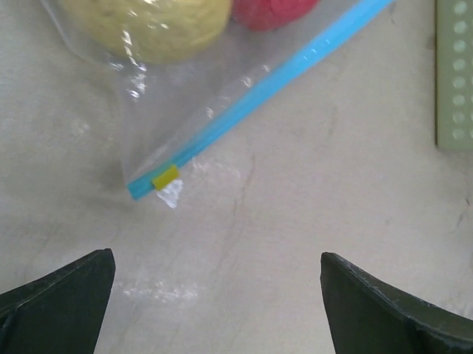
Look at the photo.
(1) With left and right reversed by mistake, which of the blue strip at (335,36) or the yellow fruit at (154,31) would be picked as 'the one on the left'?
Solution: the blue strip
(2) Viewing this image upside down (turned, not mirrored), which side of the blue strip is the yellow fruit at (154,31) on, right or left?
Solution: right
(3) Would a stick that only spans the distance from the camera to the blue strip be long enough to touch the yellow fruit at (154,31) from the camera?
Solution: yes
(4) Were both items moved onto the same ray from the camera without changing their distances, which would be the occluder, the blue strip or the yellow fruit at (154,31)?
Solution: the yellow fruit
